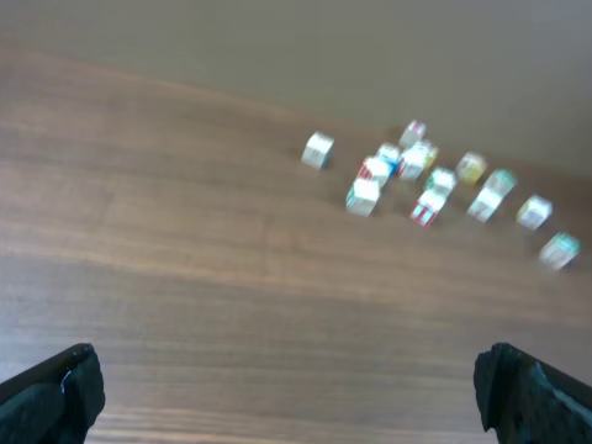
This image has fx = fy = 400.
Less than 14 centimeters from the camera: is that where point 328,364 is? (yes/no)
No
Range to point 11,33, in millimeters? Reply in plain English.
Point 11,33 appears at a camera distance of 565 millimeters.
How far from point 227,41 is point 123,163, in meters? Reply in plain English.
Measured point to point, point 123,163 and point 227,41 are 0.265 meters apart.
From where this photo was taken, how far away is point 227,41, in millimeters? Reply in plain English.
Along the camera's viewing axis, point 227,41 is 597 millimeters out.
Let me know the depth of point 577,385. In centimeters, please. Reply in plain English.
Point 577,385 has a depth from the camera of 7.1 centimeters.
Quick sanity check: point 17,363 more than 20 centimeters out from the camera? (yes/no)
Yes
